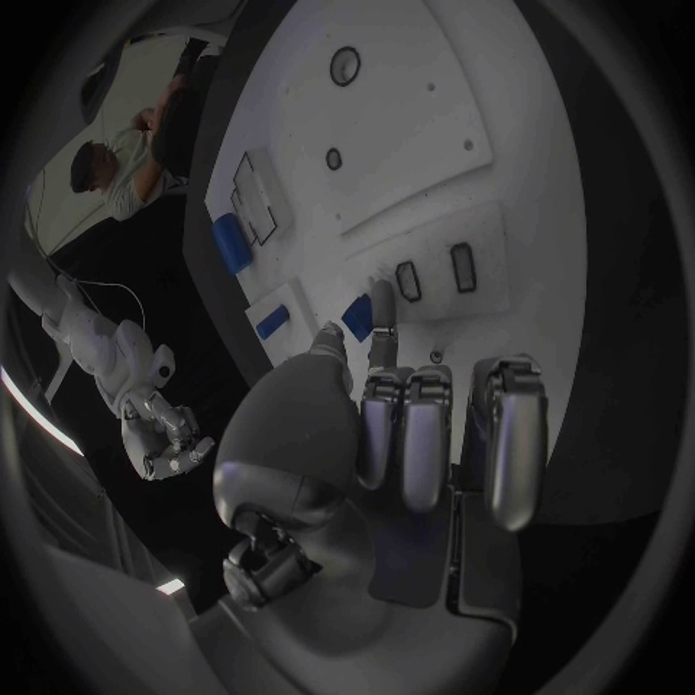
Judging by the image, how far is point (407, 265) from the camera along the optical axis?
0.12 m

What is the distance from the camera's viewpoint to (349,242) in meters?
0.15

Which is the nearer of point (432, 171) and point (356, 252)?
point (432, 171)

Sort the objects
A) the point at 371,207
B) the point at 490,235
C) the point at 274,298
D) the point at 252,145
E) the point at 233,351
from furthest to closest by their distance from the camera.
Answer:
the point at 233,351, the point at 274,298, the point at 252,145, the point at 371,207, the point at 490,235

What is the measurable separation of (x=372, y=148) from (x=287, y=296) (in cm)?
15.1

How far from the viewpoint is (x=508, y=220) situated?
0.08 metres

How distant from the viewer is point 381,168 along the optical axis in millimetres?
98

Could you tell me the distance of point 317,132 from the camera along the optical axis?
0.10m

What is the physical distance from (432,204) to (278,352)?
0.26 meters

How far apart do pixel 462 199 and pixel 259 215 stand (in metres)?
0.17

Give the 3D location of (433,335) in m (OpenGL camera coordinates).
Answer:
(0.064, 0.009, -0.147)

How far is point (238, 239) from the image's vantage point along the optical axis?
211 millimetres

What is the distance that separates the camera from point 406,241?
0.376ft

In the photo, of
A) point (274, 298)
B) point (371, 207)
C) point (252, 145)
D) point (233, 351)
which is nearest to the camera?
point (371, 207)

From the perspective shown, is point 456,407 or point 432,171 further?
point 456,407

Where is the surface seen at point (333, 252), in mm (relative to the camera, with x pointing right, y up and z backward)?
(-15, 66, -162)

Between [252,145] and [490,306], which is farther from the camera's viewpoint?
[252,145]

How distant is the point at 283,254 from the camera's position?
199mm

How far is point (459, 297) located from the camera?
112 mm

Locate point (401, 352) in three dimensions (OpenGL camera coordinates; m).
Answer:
(0.045, -0.003, -0.175)

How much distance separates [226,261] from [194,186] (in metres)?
0.21

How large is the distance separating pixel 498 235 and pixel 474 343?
6.7cm
